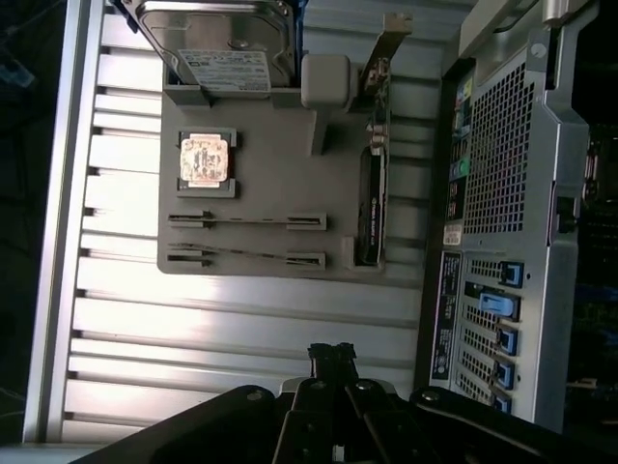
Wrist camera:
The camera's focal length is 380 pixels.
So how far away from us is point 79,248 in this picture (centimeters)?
about 37.0 cm
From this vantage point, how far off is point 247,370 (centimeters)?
about 36.8 cm
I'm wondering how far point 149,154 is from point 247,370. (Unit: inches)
about 9.1 in
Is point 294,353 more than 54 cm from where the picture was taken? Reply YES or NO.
NO
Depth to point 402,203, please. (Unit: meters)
about 0.372 m
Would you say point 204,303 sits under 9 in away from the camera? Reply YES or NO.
NO
